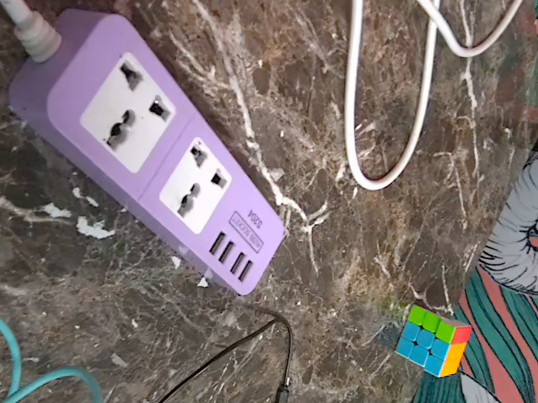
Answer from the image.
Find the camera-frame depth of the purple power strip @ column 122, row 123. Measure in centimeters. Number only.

21.1

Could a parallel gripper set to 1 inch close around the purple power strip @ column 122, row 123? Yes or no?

No.

